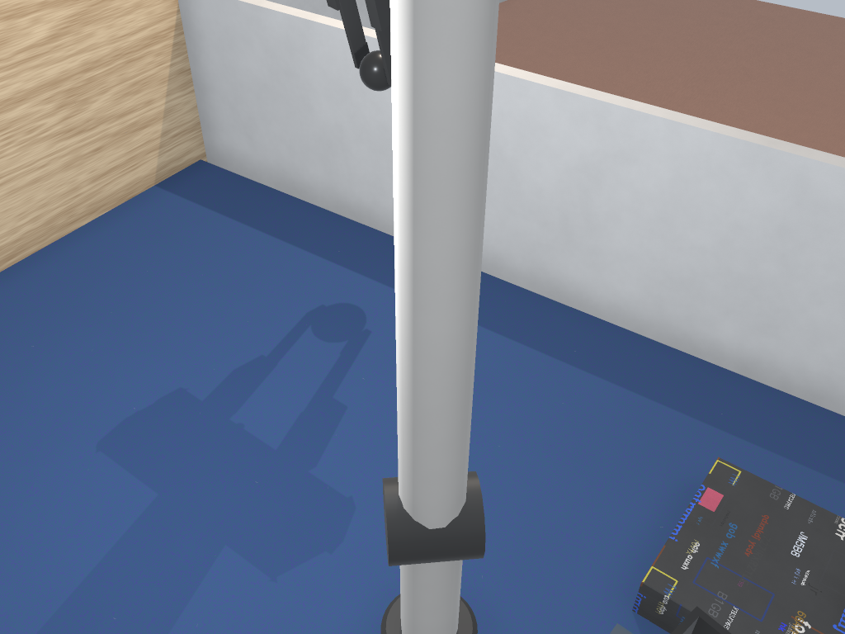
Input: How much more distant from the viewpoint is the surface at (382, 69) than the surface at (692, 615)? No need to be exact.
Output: 333 millimetres
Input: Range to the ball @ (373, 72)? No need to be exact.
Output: 878 millimetres
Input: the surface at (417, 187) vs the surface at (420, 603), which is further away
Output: the surface at (420, 603)
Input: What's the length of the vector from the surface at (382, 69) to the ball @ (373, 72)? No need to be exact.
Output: 10 millimetres
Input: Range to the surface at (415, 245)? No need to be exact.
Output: 378 millimetres
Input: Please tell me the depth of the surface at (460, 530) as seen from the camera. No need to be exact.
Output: 514 millimetres
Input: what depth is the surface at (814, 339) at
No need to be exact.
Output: 843 millimetres
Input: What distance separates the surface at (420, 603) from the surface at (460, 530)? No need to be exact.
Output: 90 millimetres
